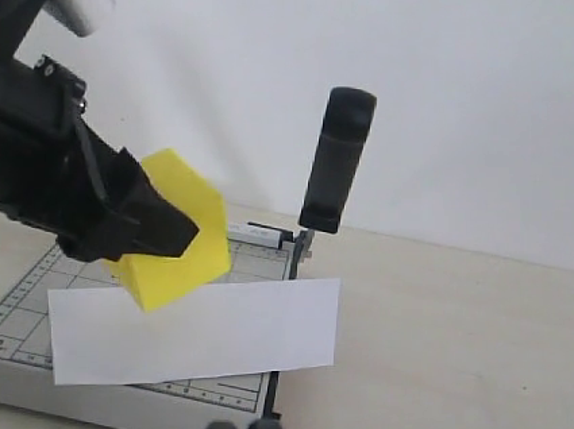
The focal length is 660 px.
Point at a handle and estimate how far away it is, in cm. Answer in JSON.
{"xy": [350, 109], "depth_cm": 23.5}
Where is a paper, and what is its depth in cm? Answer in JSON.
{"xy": [239, 328], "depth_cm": 42.7}
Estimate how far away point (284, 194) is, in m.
0.68
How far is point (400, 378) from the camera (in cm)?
47.2
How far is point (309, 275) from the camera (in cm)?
58.4
